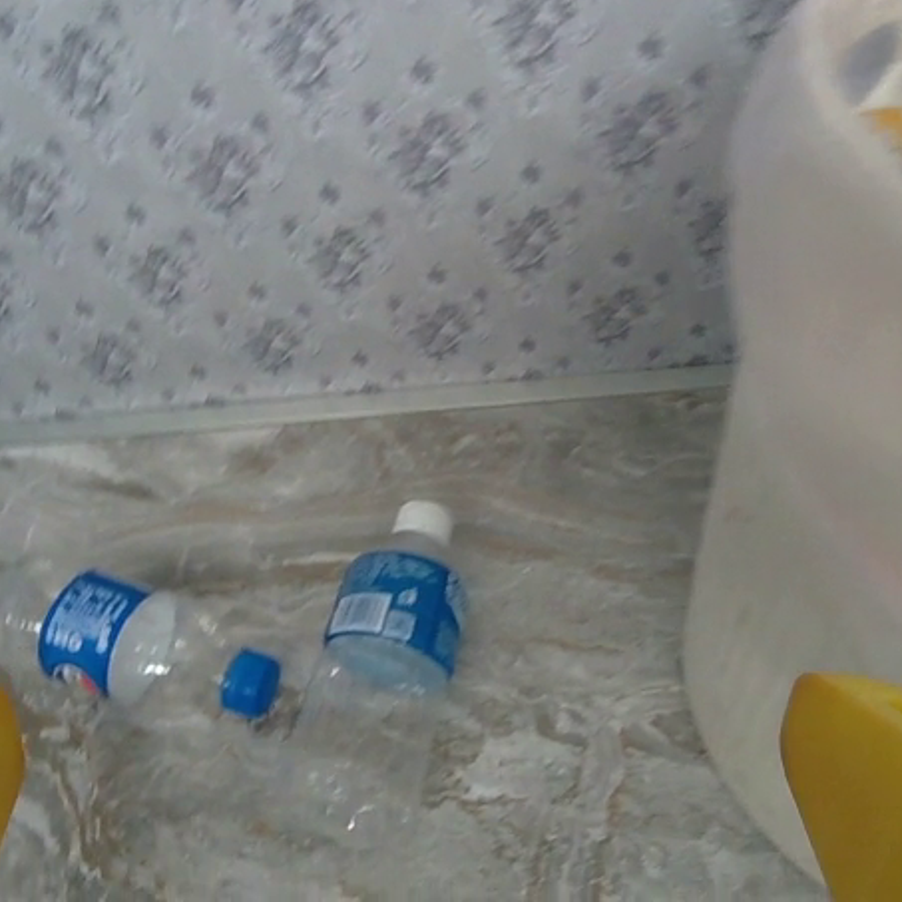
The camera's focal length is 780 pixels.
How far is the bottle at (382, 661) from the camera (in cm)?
37.2
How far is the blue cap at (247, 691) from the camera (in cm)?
35.9
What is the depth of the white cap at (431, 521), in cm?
39.7
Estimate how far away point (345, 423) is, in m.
0.53
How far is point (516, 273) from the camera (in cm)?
49.2
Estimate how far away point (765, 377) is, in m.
0.21
